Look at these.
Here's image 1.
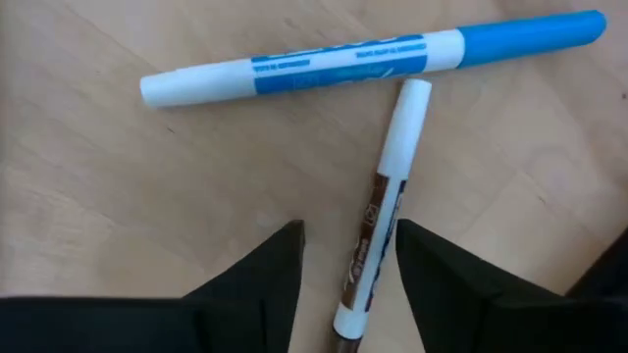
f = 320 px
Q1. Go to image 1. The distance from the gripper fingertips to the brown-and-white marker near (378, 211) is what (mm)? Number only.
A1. 16

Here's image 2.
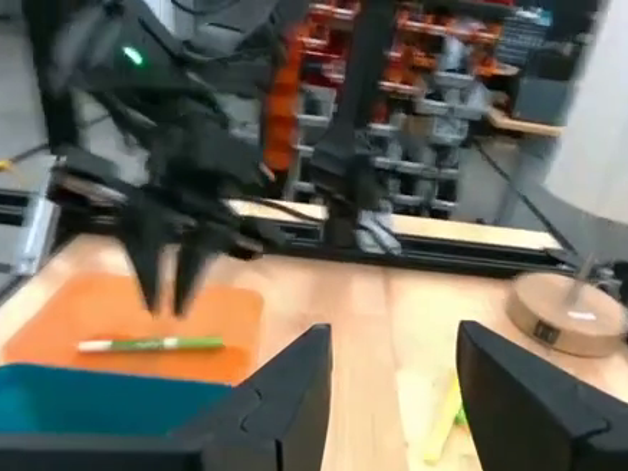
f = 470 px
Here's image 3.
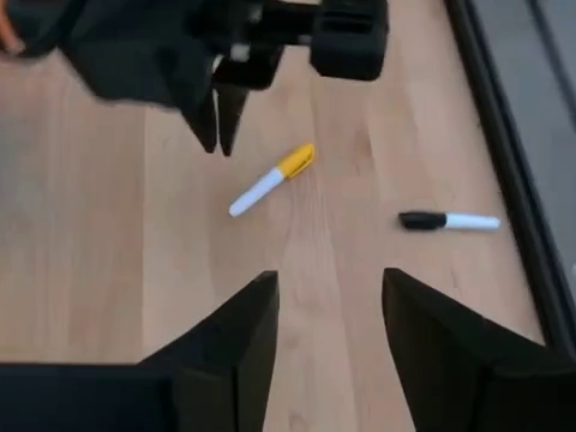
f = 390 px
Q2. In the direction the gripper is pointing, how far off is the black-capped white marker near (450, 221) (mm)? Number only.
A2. 199

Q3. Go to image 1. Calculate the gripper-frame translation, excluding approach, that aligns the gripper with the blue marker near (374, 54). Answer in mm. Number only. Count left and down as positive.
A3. -5, -57

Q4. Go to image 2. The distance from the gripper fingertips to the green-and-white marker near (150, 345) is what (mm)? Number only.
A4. 396

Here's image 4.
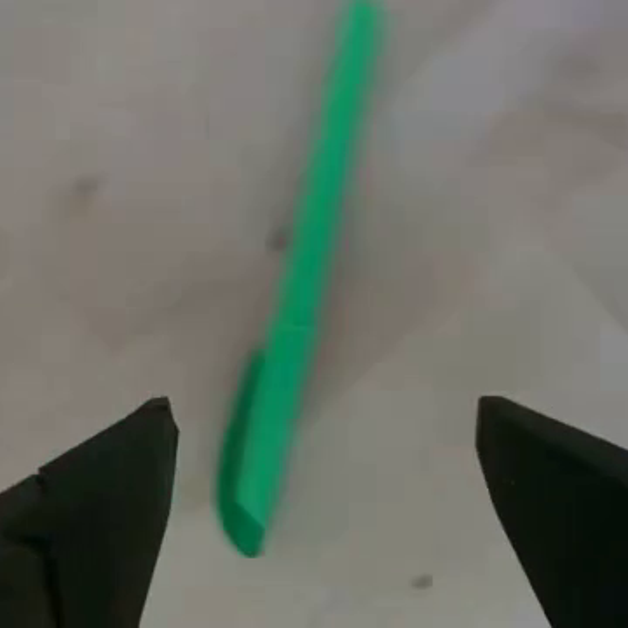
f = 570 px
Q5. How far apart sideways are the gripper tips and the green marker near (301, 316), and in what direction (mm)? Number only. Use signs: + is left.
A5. +2

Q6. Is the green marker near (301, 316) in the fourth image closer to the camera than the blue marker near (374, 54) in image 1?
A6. No

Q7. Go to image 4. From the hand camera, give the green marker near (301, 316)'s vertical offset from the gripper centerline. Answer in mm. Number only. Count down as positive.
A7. -4

